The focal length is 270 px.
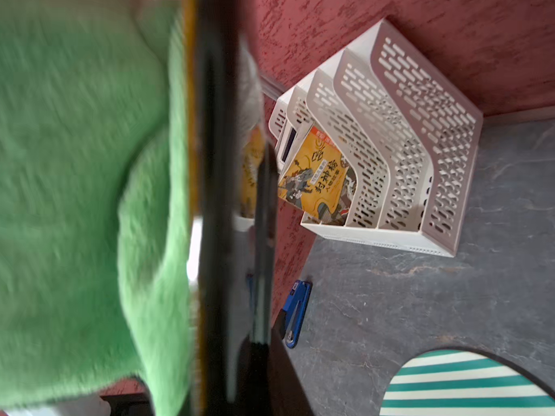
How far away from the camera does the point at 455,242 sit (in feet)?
1.64

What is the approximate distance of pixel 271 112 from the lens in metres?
0.78

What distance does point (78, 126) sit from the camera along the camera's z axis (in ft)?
0.20

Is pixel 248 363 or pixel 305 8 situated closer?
pixel 248 363

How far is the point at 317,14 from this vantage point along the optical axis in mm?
484

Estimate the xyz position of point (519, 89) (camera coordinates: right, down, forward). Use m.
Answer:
(0.384, -0.180, 0.487)

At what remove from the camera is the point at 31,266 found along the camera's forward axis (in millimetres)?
66

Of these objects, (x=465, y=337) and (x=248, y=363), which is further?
(x=465, y=337)

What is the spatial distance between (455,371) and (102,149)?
521 millimetres

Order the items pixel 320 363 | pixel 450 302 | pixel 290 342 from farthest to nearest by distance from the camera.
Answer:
pixel 290 342 → pixel 320 363 → pixel 450 302

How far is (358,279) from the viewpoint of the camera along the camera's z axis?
2.093 feet

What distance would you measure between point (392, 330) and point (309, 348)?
217 millimetres

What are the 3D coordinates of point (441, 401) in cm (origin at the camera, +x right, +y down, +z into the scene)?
(22.5, 25.3, 43.3)

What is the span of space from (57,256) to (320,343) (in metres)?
0.66

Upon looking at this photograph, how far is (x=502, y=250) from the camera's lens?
0.45m

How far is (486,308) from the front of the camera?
43.9 centimetres

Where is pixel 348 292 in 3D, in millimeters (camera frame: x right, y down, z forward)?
(152, 174, 644)

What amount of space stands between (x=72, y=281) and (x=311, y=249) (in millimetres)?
757

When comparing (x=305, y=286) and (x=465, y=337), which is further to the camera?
(x=305, y=286)

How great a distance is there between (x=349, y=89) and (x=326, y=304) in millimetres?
451

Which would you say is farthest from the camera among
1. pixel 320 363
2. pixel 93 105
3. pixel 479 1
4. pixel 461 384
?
pixel 320 363

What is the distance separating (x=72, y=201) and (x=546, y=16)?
532 mm

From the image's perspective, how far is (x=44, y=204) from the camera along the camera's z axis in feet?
0.20
